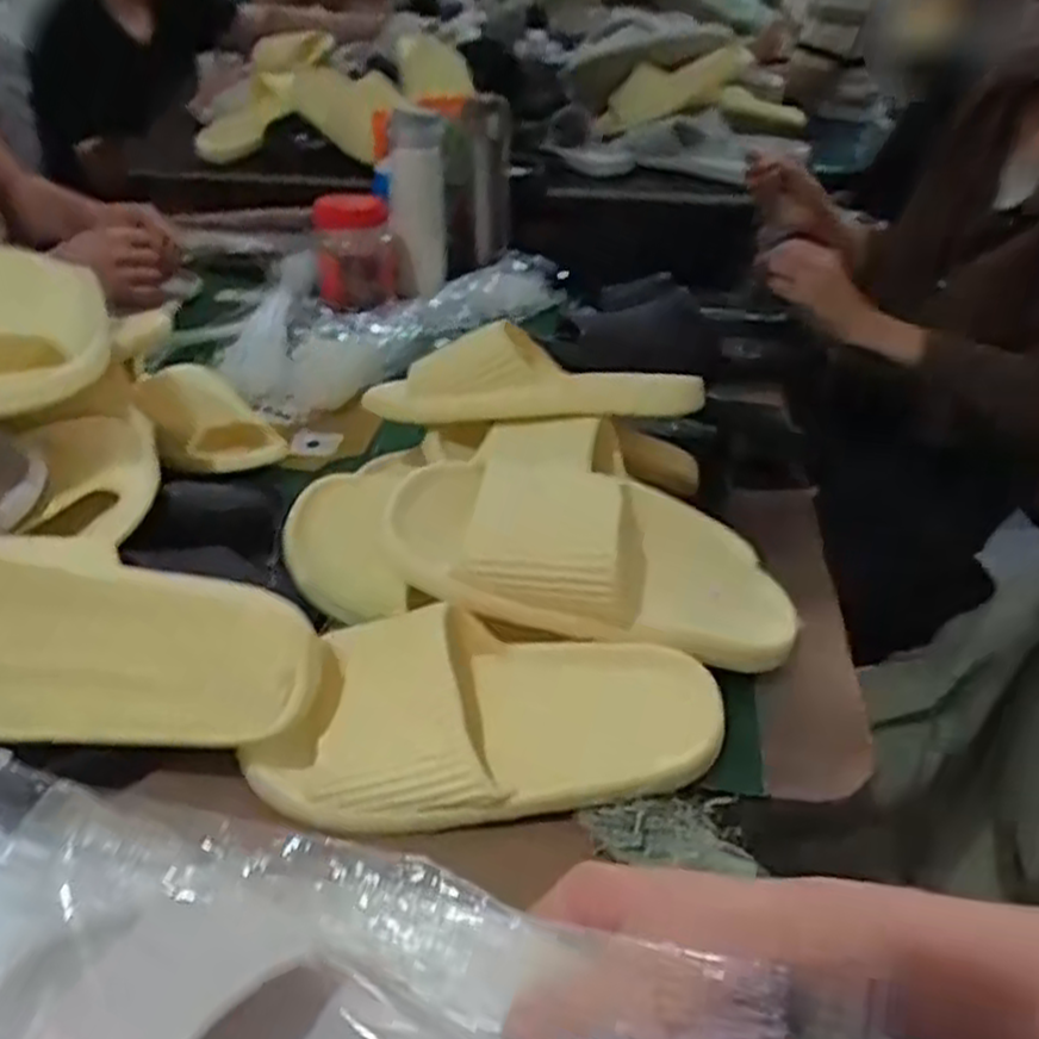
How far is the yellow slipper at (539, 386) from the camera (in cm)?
66.5
